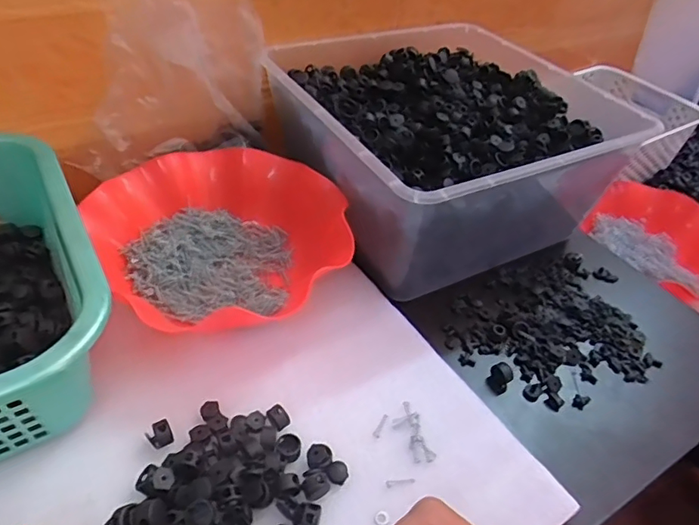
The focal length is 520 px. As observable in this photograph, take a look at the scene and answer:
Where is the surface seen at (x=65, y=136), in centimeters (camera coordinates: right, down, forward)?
(-27.0, -12.0, 49.0)

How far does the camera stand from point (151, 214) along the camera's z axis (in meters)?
0.48

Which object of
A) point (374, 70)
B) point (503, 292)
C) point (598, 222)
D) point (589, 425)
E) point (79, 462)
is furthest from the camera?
point (598, 222)

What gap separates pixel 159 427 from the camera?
34.7 cm

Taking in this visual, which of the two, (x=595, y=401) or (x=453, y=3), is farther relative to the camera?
(x=453, y=3)

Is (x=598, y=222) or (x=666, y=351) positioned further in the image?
(x=598, y=222)

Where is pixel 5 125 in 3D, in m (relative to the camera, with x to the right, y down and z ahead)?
(-0.308, -0.122, 0.461)

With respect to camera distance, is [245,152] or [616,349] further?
[245,152]

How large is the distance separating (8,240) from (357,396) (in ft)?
1.09

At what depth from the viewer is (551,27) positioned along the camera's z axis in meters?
0.97

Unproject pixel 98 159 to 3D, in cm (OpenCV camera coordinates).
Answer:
(-24.9, -10.1, 51.0)

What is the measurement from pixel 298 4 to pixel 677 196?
57.6 centimetres

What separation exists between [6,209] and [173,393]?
24.5 centimetres

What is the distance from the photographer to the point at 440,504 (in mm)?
248

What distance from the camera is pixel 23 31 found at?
1.394 feet

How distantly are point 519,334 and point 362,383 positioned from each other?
0.15m

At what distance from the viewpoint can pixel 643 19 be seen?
0.79m

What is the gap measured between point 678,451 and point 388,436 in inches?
9.35

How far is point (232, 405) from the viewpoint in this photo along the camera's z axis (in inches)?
14.77

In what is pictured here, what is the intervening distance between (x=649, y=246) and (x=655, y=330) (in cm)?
28.5

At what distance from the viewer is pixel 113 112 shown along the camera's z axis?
1.556ft

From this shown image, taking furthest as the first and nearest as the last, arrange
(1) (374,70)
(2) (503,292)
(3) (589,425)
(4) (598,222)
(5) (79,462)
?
1. (4) (598,222)
2. (1) (374,70)
3. (2) (503,292)
4. (3) (589,425)
5. (5) (79,462)

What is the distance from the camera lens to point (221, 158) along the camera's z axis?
513 mm
